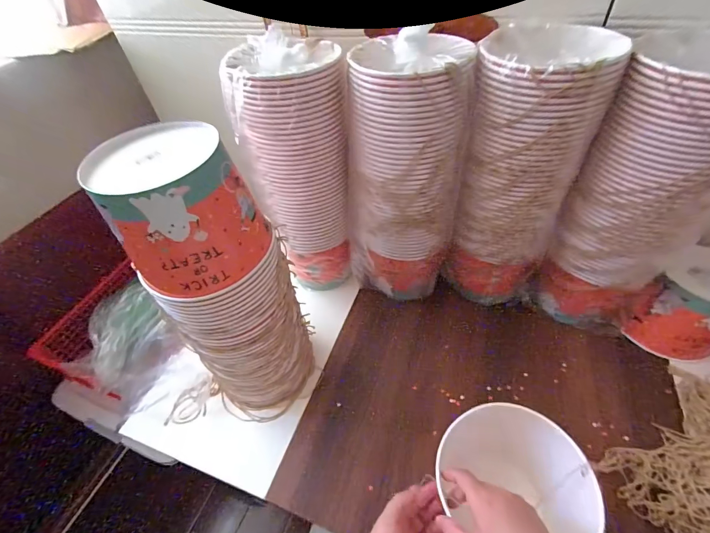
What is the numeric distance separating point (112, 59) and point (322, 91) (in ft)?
2.338

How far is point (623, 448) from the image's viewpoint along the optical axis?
494 mm

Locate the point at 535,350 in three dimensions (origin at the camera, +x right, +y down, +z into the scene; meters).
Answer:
(0.324, 0.151, 0.610)

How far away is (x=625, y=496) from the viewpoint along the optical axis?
17.95 inches

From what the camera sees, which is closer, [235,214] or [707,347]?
[235,214]

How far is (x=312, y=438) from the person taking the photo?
1.737ft

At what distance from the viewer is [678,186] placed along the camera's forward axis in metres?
0.392

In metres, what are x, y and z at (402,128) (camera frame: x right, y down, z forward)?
(0.060, -0.173, 0.428)

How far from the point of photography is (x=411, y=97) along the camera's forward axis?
1.318 ft

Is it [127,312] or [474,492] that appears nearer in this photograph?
[474,492]

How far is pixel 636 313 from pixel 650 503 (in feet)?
0.935

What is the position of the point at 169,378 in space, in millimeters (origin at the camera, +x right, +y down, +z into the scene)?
(-323, 194, 593)

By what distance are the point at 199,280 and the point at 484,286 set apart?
1.693 feet

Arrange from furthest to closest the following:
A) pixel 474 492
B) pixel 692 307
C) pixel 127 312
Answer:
1. pixel 127 312
2. pixel 692 307
3. pixel 474 492

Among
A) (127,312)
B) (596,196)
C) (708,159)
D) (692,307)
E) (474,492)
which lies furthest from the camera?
(127,312)

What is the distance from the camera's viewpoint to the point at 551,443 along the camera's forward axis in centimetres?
40.4

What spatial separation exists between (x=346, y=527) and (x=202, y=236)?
0.423 metres

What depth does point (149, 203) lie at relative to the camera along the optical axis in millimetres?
297

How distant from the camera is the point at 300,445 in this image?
1.725ft

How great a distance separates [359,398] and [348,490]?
13.0 centimetres

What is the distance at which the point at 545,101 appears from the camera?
1.260ft

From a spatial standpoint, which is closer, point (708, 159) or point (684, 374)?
point (708, 159)

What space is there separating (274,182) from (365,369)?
35.3 centimetres
